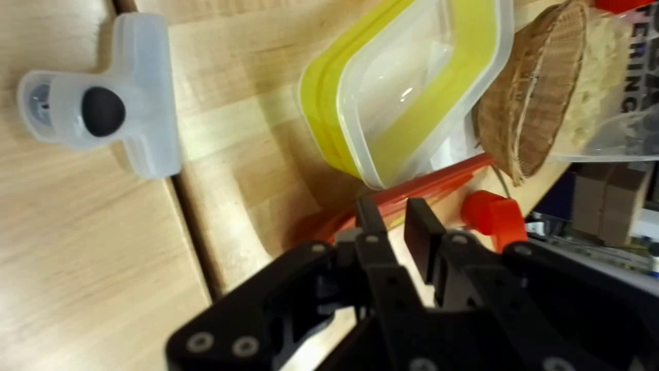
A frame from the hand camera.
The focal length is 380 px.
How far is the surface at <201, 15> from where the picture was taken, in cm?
Estimated at 22.8 centimetres.

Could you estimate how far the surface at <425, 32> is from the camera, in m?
The camera is 0.388 metres from the surface at <425, 32>.

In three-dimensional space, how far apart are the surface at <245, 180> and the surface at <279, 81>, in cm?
It's about 7.7 centimetres.

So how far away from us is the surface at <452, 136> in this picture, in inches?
The camera is 19.0 inches from the surface at <452, 136>.

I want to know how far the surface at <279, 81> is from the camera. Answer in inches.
Its depth is about 10.9 inches.

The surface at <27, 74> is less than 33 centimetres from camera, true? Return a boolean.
True

